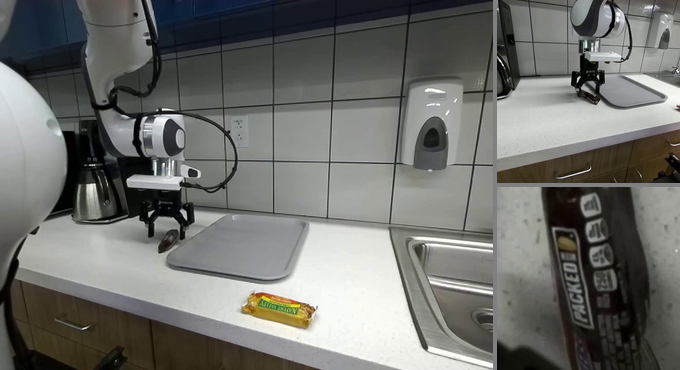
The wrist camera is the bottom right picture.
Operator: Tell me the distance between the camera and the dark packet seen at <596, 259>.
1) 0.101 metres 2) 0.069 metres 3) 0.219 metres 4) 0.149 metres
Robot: 4) 0.149 metres
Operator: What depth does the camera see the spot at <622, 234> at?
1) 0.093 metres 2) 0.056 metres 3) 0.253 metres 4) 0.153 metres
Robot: 4) 0.153 metres
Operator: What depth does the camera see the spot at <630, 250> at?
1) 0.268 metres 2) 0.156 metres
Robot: 2) 0.156 metres
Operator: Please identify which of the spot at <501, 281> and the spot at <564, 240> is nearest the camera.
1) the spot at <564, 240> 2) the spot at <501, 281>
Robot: 1) the spot at <564, 240>
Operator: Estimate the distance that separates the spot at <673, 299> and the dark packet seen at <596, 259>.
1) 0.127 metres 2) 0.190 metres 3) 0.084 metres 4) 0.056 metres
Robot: 4) 0.056 metres
